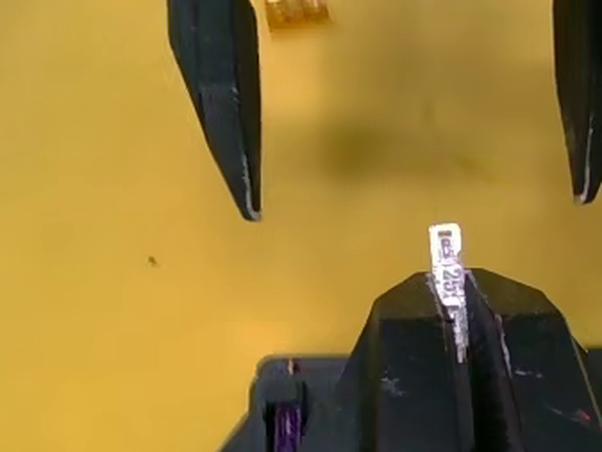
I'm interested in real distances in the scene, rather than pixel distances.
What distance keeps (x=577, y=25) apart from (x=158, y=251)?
0.381 feet

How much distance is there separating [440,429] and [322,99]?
0.506ft

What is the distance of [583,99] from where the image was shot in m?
0.14

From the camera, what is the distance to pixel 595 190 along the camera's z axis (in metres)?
0.14

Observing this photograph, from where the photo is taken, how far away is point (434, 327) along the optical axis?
2.85 inches

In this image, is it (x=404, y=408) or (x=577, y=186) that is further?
(x=577, y=186)

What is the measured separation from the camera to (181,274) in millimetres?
184

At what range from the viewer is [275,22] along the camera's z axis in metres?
0.21

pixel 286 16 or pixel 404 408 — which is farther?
pixel 286 16

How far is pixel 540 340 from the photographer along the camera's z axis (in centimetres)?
7.0

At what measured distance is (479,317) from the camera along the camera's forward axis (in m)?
0.08

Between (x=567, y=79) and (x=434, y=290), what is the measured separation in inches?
3.39

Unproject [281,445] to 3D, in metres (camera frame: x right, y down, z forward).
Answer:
(-0.004, 0.045, 0.143)

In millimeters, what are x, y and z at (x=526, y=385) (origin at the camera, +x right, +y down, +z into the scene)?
(22, 15, 65)

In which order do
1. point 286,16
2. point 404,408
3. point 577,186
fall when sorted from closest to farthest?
point 404,408 → point 577,186 → point 286,16

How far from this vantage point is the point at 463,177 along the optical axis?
190 millimetres

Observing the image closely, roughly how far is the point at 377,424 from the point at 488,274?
40mm

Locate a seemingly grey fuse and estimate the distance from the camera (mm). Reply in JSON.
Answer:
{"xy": [447, 277], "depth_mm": 93}
